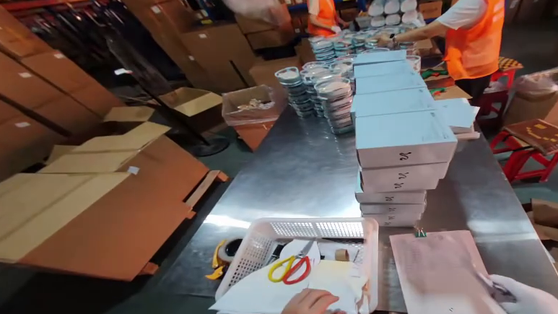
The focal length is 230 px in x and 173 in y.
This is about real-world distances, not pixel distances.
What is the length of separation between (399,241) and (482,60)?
1.52 meters

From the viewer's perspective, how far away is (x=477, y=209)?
578 mm

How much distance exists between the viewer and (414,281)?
1.567 ft

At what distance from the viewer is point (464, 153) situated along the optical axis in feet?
2.65

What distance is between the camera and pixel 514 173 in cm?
106.4

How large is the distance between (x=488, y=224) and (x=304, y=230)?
0.59 m

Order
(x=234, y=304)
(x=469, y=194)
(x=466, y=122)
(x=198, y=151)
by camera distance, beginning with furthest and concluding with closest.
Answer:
1. (x=198, y=151)
2. (x=466, y=122)
3. (x=469, y=194)
4. (x=234, y=304)

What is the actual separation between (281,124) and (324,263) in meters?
1.22

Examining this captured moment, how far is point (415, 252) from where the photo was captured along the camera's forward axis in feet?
1.77

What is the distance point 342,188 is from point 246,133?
6.111 feet

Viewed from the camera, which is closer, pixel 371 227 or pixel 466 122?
pixel 371 227

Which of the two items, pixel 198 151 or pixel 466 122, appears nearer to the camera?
pixel 466 122

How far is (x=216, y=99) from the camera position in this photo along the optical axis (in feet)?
9.98

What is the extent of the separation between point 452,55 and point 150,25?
4492mm

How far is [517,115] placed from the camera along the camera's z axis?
52.12 inches

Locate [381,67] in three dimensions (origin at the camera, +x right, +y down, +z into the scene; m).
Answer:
(0.313, -0.364, 0.705)

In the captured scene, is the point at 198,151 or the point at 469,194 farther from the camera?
the point at 198,151

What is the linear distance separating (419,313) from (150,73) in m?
2.68

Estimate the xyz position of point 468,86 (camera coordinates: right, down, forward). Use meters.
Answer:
(1.265, -0.667, 1.372)

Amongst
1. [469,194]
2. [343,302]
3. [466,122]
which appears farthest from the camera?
[466,122]

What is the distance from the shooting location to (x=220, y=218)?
3.448ft

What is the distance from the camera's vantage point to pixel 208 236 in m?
0.97

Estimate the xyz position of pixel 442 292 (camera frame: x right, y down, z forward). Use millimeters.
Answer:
(395, 452, 426)
